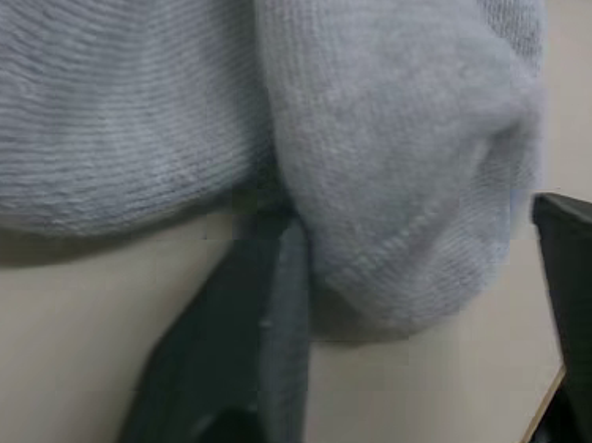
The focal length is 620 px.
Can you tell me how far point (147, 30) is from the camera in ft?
0.274

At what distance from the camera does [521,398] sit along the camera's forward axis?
0.112 m

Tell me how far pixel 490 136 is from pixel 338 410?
52 mm

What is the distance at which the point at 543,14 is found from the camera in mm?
131

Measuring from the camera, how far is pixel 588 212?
0.288ft

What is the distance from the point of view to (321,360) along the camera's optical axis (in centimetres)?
9.4

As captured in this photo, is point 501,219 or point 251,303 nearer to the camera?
point 251,303

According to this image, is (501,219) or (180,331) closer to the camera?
(180,331)

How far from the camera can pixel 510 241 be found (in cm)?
12.0

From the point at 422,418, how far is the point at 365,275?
0.085ft

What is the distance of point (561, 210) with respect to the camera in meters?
0.091

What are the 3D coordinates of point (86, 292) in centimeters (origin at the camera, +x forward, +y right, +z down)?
(8.2, -2.6, 0.9)

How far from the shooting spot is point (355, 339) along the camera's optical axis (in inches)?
3.84

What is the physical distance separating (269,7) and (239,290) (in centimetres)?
3.8

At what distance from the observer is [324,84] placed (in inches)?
3.32

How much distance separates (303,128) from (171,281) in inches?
1.07

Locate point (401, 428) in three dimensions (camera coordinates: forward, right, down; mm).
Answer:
(99, 17, 32)

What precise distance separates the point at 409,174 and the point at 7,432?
0.062m

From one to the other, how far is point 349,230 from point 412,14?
35 millimetres

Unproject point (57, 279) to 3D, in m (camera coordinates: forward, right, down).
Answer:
(0.080, -0.029, 0.007)
